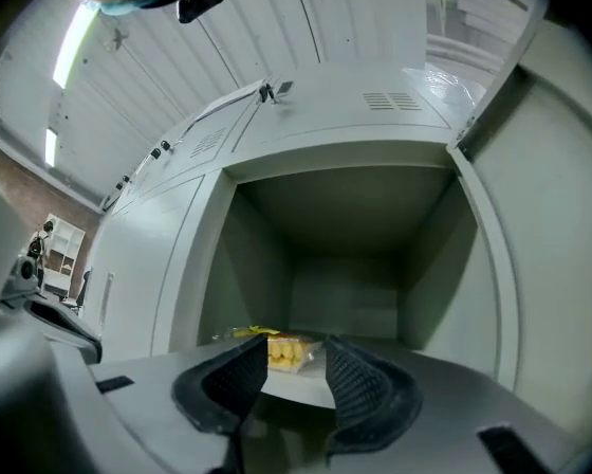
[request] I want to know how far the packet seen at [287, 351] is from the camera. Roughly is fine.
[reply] The packet seen at [287, 351] appears at a camera distance of 5 in.
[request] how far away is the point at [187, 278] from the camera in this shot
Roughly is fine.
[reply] The point at [187, 278] sits 5 in from the camera.
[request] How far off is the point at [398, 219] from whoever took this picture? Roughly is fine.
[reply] The point at [398, 219] sits 10 in from the camera.
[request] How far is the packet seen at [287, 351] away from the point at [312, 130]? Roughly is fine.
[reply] The 3D distance between the packet seen at [287, 351] and the point at [312, 130] comes to 9 in.
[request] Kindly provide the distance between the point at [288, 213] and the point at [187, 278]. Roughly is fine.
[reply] The segment joining the point at [288, 213] and the point at [187, 278] has a length of 8 in.
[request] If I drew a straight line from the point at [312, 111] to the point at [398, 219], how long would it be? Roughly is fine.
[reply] The point at [312, 111] and the point at [398, 219] are 9 in apart.
